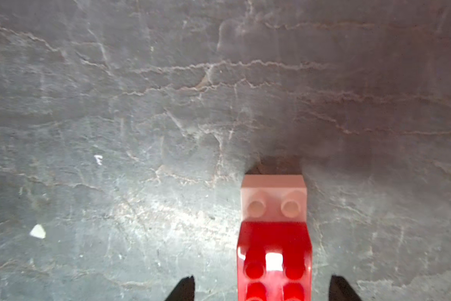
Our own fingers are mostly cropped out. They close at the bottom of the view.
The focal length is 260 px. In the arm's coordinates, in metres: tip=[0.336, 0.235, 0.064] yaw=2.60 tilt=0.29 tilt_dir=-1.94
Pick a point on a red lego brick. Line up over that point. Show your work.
Red lego brick: pixel (274, 245)
Where the gripper would land: (261, 273)
Offset right in the image ≈ 0.005 m
Offset up in the image ≈ 0.009 m
Image right, in the arm's axes = (cos(yaw), sin(yaw)) = (cos(2.60), sin(2.60)) = (-0.857, 0.516)
Image up, in the arm's axes = (-sin(yaw), cos(yaw)) = (-0.516, -0.857)
Move = offset right · image right + offset up · image up = 0.005 · (-0.857, 0.516) + 0.009 · (-0.516, -0.857) = (-0.009, -0.005) m
Goal = tip + move = (0.336, 0.235) + (-0.009, -0.005) = (0.327, 0.230) m
Distance to move = √((-0.009)² + (-0.005)²) = 0.010 m
Lined up before moving (within 0.02 m)? 0.010 < 0.02, so yes
